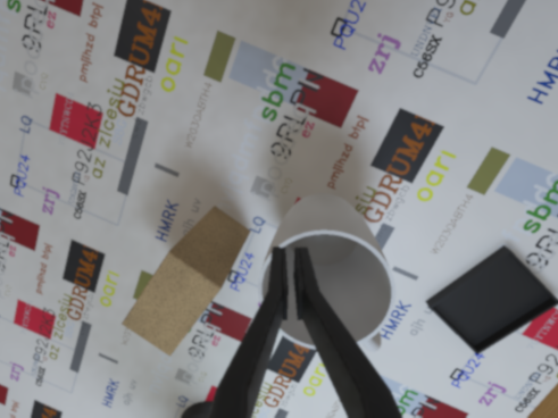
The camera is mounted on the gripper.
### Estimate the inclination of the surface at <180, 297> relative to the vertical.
about 90 degrees

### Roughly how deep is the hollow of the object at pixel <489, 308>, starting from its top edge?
about 8 millimetres

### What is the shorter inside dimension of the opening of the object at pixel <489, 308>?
about 62 millimetres

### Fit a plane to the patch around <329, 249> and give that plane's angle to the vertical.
about 90 degrees

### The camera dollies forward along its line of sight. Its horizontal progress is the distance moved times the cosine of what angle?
about 71 degrees

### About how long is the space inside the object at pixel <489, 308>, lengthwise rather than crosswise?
about 78 millimetres

